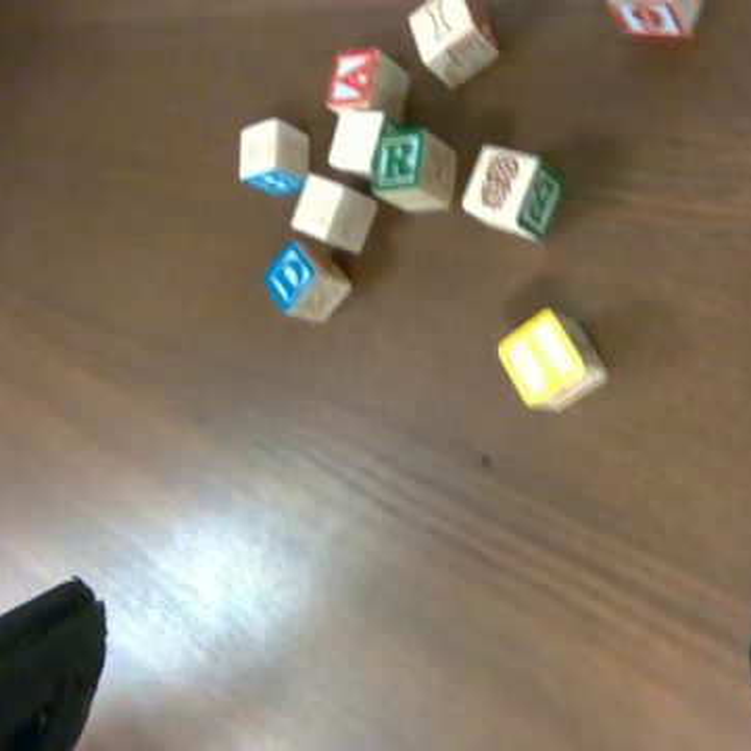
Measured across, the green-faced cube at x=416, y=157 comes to 4.2 cm.
